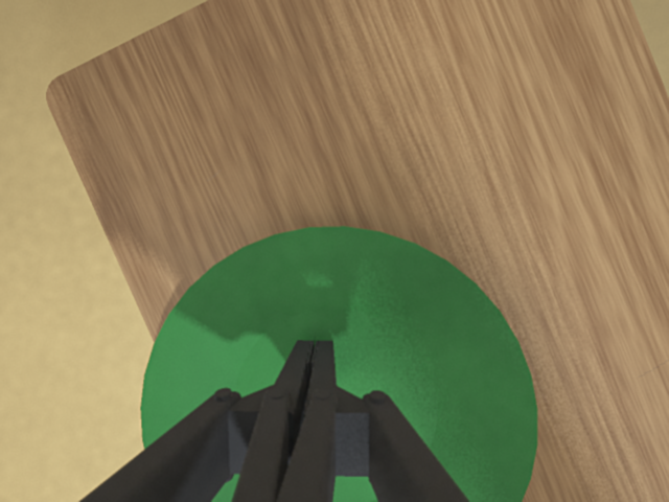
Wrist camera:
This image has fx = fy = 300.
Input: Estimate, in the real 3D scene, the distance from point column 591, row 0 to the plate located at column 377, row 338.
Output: Looks like 16.4 centimeters.
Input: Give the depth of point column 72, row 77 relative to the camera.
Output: 13.3 centimeters.
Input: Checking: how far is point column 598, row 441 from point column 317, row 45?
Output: approx 21.1 centimeters
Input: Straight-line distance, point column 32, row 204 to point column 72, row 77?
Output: About 6.1 centimeters.
